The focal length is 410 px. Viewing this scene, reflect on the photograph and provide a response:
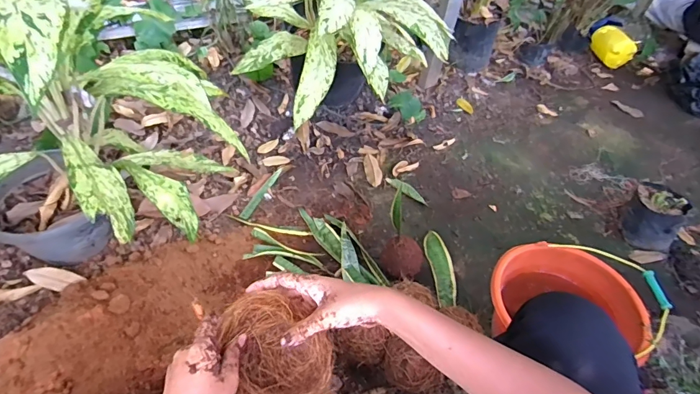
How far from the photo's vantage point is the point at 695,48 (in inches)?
57.28

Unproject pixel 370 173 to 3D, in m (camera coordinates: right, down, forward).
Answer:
(0.060, -0.071, 1.214)

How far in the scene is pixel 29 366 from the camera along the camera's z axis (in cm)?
76.4

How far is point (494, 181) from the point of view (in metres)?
1.215

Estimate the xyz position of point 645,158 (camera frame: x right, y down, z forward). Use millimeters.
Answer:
(922, -121, 1251)

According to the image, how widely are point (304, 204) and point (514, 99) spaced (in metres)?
0.890

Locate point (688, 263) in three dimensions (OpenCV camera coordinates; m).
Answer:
(0.847, 0.167, 1.003)

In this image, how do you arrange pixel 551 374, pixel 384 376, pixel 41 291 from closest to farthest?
pixel 551 374, pixel 384 376, pixel 41 291

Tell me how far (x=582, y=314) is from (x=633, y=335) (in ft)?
1.371

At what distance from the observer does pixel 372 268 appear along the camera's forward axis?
989 millimetres

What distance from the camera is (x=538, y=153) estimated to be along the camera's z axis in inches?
51.09

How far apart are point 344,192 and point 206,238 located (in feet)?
1.256

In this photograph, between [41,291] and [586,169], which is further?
[586,169]

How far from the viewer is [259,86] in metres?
1.333

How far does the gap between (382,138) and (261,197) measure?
0.432 meters

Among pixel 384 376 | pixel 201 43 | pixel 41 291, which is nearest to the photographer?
pixel 384 376

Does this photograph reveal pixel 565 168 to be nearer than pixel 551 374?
No

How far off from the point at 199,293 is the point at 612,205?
1.120m

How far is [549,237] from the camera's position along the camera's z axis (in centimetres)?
107.6

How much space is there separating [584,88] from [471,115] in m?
0.521

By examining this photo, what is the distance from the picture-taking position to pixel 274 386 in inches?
17.75

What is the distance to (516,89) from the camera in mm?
1532

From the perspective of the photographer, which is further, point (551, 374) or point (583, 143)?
point (583, 143)
